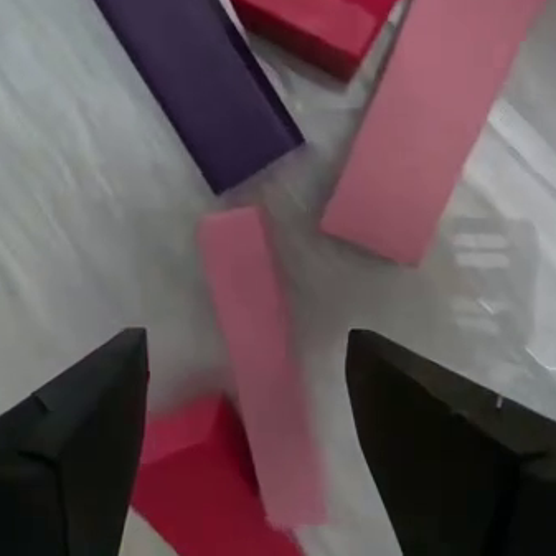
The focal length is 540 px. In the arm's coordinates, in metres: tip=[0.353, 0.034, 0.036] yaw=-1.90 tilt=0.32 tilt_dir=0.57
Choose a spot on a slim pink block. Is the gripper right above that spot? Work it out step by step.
Slim pink block: at (251, 350)
Going straight down, the gripper lands at: (262, 331)
Offset right in the image: about -0.002 m
Offset up in the image: about -0.005 m
Image right, in the arm's axes = (cos(yaw), sin(yaw)) = (cos(-1.90), sin(-1.90)) = (-0.323, -0.946)
Image up, in the arm's axes = (-sin(yaw), cos(yaw)) = (0.946, -0.323)
Move = offset right * image right + offset up * image up = -0.002 * (-0.323, -0.946) + (-0.005) * (0.946, -0.323) = (-0.004, 0.004) m
New position = tip + move = (0.353, 0.034) + (-0.004, 0.004) = (0.349, 0.038) m
Distance to move = sqrt((-0.004)^2 + 0.004^2) = 0.006 m
Lined up (within 0.02 m)? 0.006 < 0.02, so yes
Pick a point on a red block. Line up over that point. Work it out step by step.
Red block: at (195, 482)
Going straight down, the gripper lands at: (262, 331)
Offset right in the image: about -0.016 m
Offset up in the image: about -0.042 m
Image right, in the arm's axes = (cos(yaw), sin(yaw)) = (cos(-1.90), sin(-1.90)) = (-0.323, -0.946)
Image up, in the arm's axes = (-sin(yaw), cos(yaw)) = (0.946, -0.323)
Move = offset right * image right + offset up * image up = -0.016 * (-0.323, -0.946) + (-0.042) * (0.946, -0.323) = (-0.035, 0.029) m
New position = tip + move = (0.353, 0.034) + (-0.035, 0.029) = (0.318, 0.063) m
Distance to move = sqrt((-0.035)^2 + 0.029^2) = 0.045 m
Already lined up (within 0.02 m)? 0.045 >= 0.02, so no
